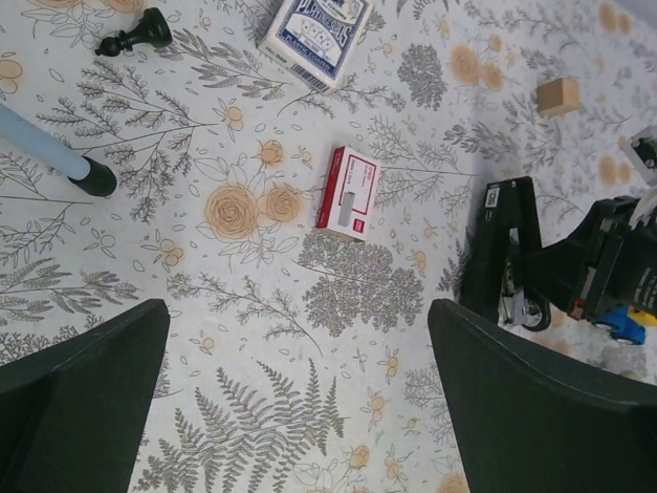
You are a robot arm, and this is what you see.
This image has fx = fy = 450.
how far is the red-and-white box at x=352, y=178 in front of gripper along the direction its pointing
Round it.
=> Approximately 19 cm.
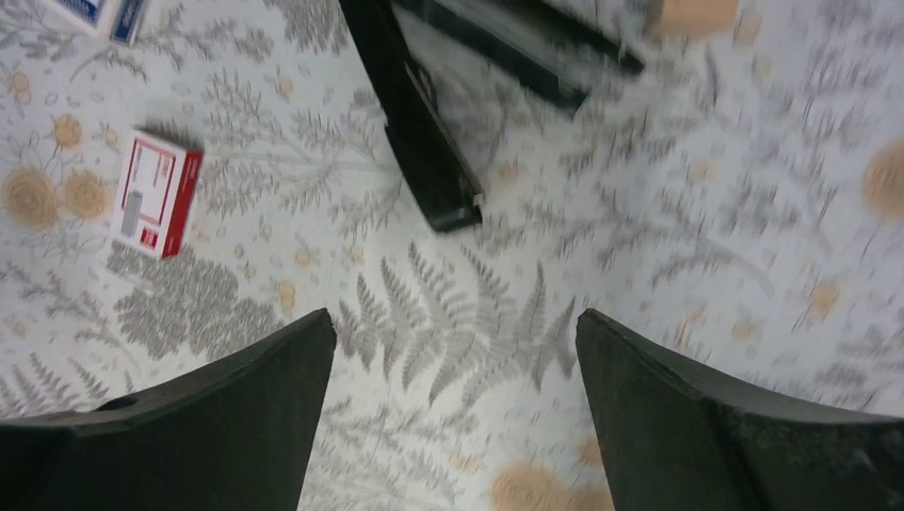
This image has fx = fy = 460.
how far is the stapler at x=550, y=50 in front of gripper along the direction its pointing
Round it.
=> Approximately 15 cm.
